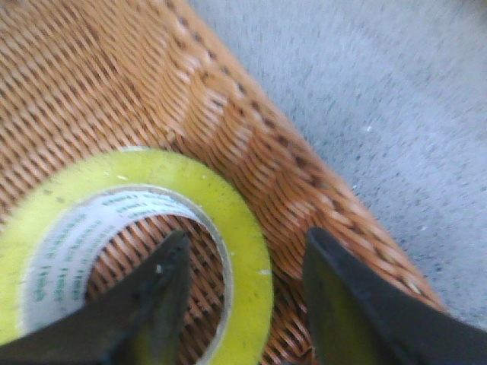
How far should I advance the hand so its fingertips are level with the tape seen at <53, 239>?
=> About 0.037 m.
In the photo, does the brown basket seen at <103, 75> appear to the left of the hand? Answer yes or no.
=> Yes.
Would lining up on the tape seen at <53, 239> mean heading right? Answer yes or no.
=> No.
